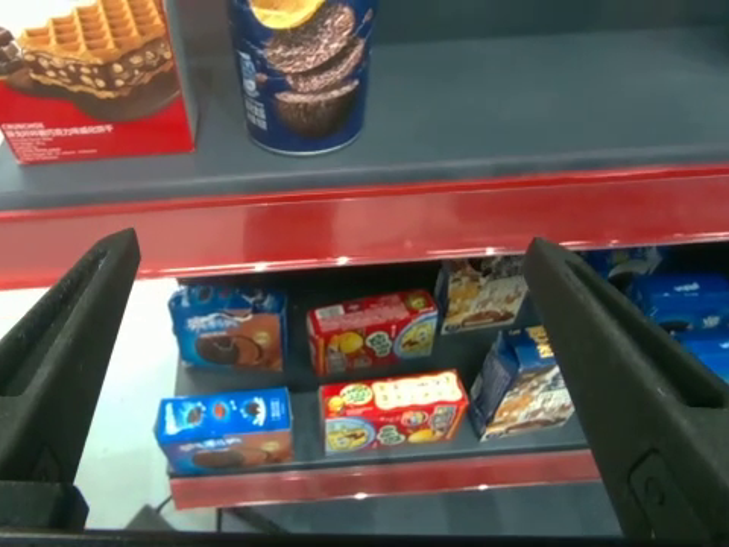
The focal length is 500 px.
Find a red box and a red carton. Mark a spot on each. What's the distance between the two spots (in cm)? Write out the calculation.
Red box: at (404, 409), depth ≈ 48.4 cm
Red carton: at (374, 331), depth ≈ 55.5 cm
Difference in the image plane ≈ 7.0 cm
Depth difference = 55.5 − 48.4 = 7.1 cm
Distance = √(difference in the image plane² + depth difference²) = √(7.0² + 7.1²) = 10.0 cm
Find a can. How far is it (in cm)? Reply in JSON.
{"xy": [299, 38], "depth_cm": 21.1}
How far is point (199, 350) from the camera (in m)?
0.583
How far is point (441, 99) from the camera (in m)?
0.283
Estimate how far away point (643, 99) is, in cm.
27.6
